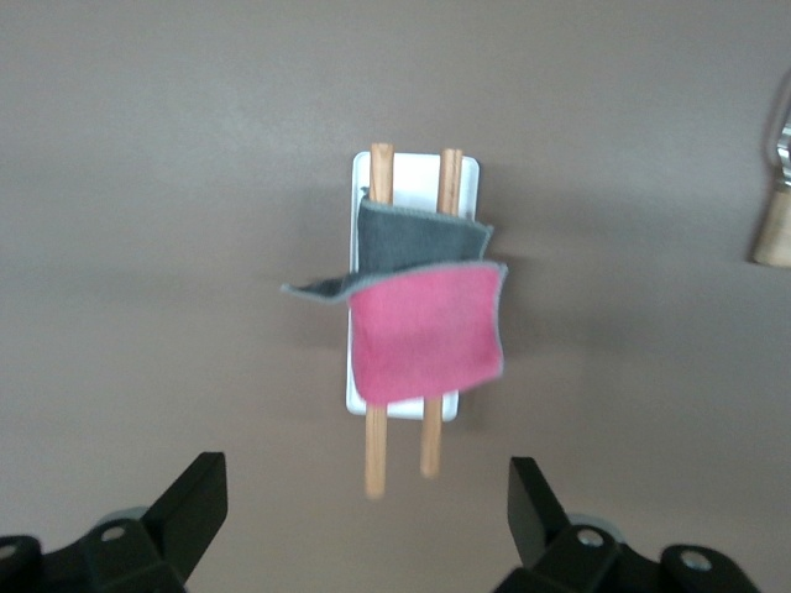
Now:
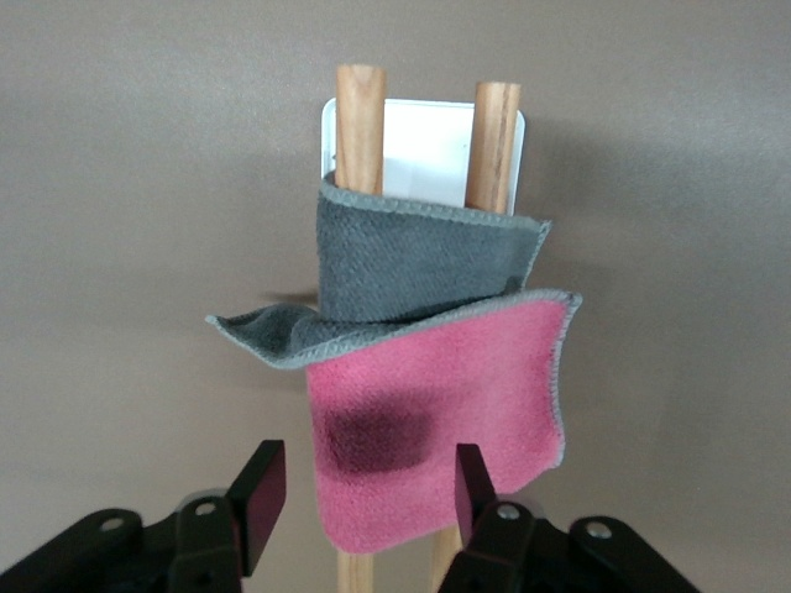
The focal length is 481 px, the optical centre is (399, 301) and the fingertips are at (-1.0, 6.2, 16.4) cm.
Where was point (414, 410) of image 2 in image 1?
[409, 319]
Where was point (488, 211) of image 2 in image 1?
[448, 215]
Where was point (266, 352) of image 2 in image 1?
[325, 296]
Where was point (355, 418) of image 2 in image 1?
[378, 320]
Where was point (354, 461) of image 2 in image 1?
[378, 346]
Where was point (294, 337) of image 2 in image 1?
[345, 282]
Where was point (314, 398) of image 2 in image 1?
[355, 311]
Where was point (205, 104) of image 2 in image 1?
[278, 156]
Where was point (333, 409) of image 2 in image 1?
[366, 315]
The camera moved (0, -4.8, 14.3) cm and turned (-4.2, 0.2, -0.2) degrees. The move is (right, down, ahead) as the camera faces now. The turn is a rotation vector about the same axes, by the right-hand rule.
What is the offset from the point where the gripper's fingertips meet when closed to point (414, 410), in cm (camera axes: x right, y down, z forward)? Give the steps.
In image 1: (409, 319)
Lens distortion: small
Corrected for the turn = (409, 319) rotated by (4.2, -0.2, 0.2) degrees = (407, 284)
Disparity in y = 284 − 410 = -126 px
Pixels from centre = 284 − 301 = -17 px
Depth = (focal length × move down − pixels from centre × move ahead) ÷ disparity = (481 × (-4.8) − (-17) × 14.3) ÷ (-126) = (-2308.8 − (-243.1)) ÷ (-126) = -2065.7 ÷ (-126) = 16.4 cm
Right of the camera = (x − centre x) × depth ÷ focal length = (414 − 399) × 16.4 ÷ 481 = 0.5 cm
Down from the camera = (y − centre y) × depth ÷ focal length = (410 − 301) × 16.4 ÷ 481 = 3.7 cm
Offset = (right, down, depth) − fingertips = (0.5, 3.7, 16.4) − (-1.0, 6.2, 16.4) = (1.5, -2.5, 0.0) cm
Would closing now pinch that exact spot? no
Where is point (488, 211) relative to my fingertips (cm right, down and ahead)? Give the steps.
In image 1: (448, 215)
Lens distortion: small
Corrected for the turn = (448, 215) rotated by (4.2, -0.2, 0.2) degrees = (447, 178)
Disparity in x = 447 − 488 = -41 px
Pixels from centre = 447 − 399 = 48 px
Depth = (focal length × move right − pixels from centre × move ahead) ÷ disparity = (481 × 0 − 48 × 14.3) ÷ (-41) = (0 − 686.4) ÷ (-41) = -686.4 ÷ (-41) = 16.7 cm
Right of the camera = (x − centre x) × depth ÷ focal length = (488 − 399) × 16.7 ÷ 481 = 3.1 cm
Down from the camera = (y − centre y) × depth ÷ focal length = (211 − 301) × 16.7 ÷ 481 = -3.1 cm
Offset = (right, down, depth) − fingertips = (3.1, -3.1, 16.7) − (-1.0, 6.2, 16.4) = (4.1, -9.3, 0.3) cm
Would closing now pinch that exact spot? no
